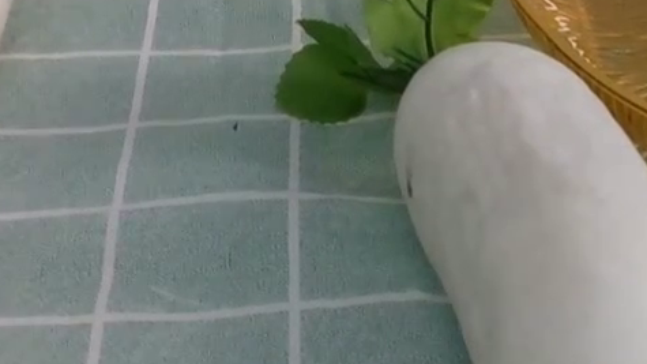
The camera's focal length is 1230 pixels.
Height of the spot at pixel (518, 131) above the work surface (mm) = 51
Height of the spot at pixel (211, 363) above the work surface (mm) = 0
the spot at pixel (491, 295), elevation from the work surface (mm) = 36
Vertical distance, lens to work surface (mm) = 213
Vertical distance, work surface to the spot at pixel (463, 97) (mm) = 49
